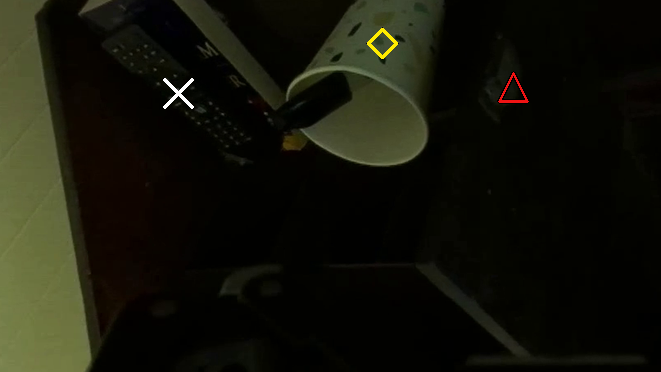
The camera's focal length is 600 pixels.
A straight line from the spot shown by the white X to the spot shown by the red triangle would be 30.4cm long.
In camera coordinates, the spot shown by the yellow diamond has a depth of 34.2cm.
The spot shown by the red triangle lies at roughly 28.9cm from the camera.
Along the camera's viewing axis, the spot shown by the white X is 50.2cm out.
